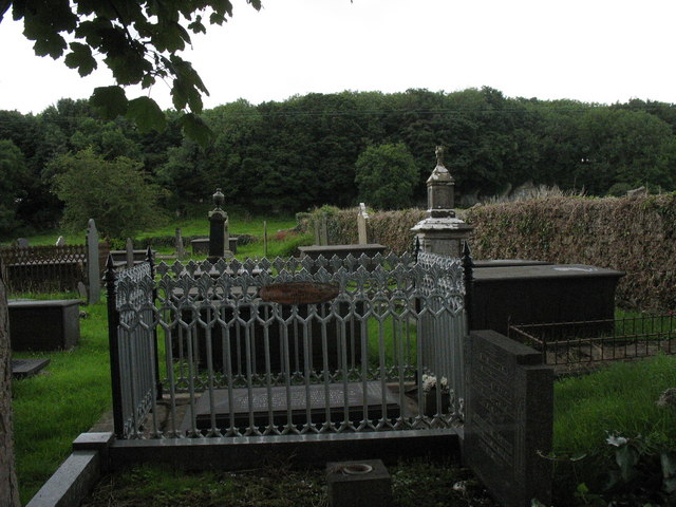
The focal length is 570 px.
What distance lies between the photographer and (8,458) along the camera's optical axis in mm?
2559

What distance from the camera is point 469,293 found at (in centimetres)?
452

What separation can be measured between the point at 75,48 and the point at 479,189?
68.1 metres

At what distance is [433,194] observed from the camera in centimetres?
1041

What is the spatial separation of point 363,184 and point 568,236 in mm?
51353

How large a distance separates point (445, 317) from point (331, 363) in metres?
2.44

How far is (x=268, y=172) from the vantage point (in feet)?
222

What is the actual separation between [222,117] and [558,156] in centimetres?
4283

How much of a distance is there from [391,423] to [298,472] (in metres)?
1.01

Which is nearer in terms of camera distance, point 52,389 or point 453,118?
point 52,389

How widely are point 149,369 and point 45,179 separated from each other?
55955 mm

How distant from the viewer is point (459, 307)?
4.62m

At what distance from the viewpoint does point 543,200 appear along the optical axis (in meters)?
12.9

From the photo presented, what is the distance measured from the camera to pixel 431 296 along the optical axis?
4.61 meters

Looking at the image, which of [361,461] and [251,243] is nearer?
[361,461]

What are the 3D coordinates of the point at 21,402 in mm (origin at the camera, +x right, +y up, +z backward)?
(-3335, -1576, -6004)

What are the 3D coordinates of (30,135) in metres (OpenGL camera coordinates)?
(-34.18, 13.08, -63.22)

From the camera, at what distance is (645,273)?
10.1 meters

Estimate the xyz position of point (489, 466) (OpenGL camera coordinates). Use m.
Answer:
(0.96, -1.35, -3.62)

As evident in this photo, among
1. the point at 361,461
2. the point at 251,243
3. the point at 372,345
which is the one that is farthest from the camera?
the point at 251,243

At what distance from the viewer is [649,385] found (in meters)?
4.48

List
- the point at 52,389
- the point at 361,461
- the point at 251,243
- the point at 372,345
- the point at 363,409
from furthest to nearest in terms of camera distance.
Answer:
the point at 251,243, the point at 372,345, the point at 52,389, the point at 363,409, the point at 361,461

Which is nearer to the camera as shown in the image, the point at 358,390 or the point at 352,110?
the point at 358,390
